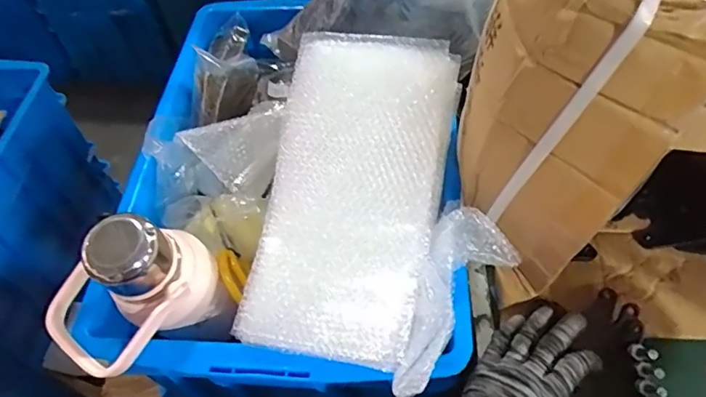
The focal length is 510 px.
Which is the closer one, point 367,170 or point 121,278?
point 121,278

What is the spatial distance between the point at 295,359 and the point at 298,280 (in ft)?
0.228

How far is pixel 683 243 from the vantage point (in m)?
0.520

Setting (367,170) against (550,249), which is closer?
(550,249)

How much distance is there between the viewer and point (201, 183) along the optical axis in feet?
2.282

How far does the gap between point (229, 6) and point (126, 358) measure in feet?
1.785

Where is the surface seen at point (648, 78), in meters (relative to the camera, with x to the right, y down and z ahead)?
(0.193, -0.078, 0.334)

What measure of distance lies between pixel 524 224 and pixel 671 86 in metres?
0.162

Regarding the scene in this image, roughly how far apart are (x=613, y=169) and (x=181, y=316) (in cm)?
39.4

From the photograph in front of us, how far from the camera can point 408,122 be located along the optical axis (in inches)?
19.09

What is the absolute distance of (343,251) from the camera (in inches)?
18.66

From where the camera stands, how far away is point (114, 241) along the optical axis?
43.2 cm

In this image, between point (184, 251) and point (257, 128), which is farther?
point (257, 128)

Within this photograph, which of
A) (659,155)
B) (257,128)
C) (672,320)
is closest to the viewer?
(659,155)

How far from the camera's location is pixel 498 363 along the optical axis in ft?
1.463

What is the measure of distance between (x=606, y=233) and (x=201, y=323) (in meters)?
0.432

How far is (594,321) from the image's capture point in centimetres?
47.8

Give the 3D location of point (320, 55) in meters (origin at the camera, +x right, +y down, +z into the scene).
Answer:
(-0.032, -0.140, 0.502)

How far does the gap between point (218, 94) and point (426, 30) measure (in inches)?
11.19

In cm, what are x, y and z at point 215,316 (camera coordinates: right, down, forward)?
(-14.5, 12.4, 53.9)

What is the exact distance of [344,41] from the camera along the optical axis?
1.649 feet

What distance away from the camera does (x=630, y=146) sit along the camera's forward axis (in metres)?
0.358

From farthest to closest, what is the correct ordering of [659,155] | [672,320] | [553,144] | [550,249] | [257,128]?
[257,128] > [672,320] > [550,249] > [553,144] > [659,155]
